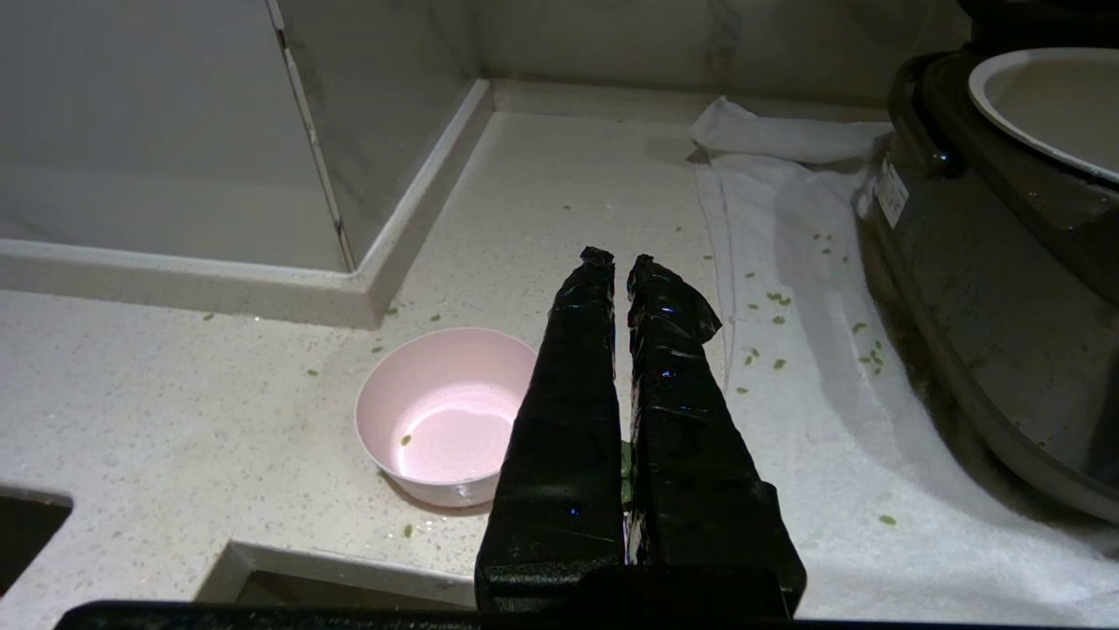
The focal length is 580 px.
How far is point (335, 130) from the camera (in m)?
0.371
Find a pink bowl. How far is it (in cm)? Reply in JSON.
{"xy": [444, 388], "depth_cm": 38.4}
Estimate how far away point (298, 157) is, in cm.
35.8
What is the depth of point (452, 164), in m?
0.585
